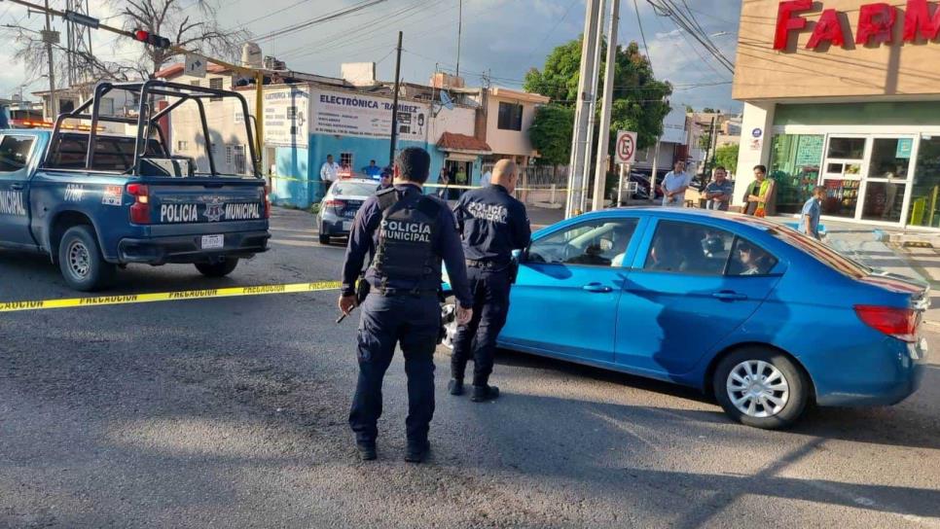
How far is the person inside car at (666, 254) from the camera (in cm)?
506.6
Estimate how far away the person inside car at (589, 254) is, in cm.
543.4
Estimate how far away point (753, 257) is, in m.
4.746
